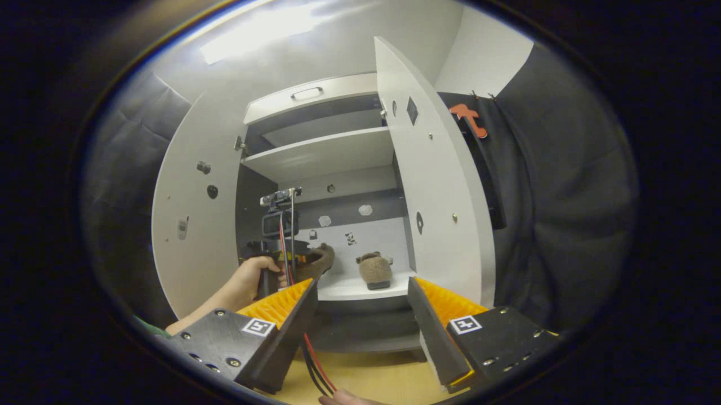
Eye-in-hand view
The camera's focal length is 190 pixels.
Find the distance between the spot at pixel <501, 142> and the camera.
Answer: 757 millimeters.
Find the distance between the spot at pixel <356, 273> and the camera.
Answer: 636 millimeters.
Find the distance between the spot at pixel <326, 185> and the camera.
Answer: 723 millimeters.
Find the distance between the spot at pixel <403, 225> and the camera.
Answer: 656 millimeters.
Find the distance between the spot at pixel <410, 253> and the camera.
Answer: 560 millimeters.
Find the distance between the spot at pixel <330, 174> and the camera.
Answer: 733 millimeters.
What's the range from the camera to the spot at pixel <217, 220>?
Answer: 370 millimeters.
